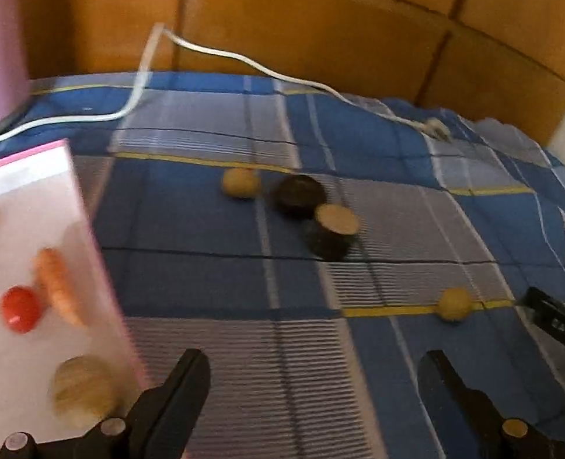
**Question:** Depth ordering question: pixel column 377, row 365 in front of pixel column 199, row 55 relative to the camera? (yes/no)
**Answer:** yes

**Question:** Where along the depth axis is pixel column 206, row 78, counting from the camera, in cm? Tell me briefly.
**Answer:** Maybe 43.8 cm.

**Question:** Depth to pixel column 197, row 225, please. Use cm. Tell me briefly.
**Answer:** About 25.8 cm from the camera.

